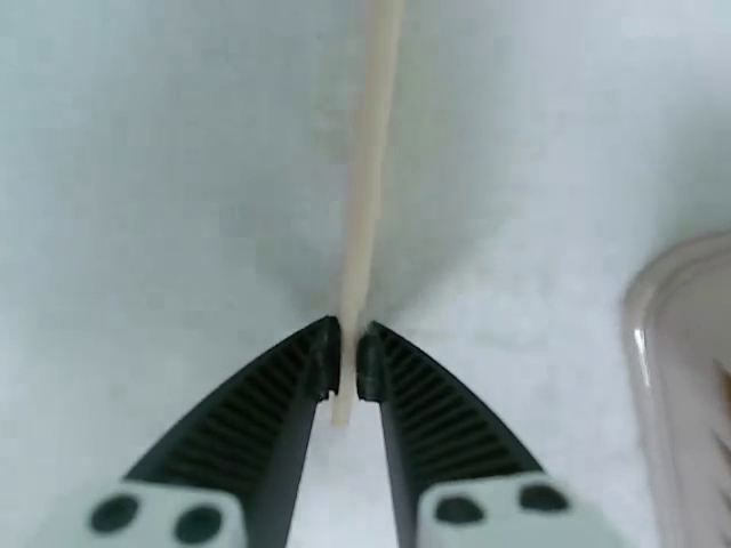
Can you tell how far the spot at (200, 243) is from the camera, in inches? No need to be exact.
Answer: 5
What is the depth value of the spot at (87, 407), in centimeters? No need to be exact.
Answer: 15
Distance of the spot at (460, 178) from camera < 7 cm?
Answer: nope
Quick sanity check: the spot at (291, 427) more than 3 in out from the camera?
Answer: yep
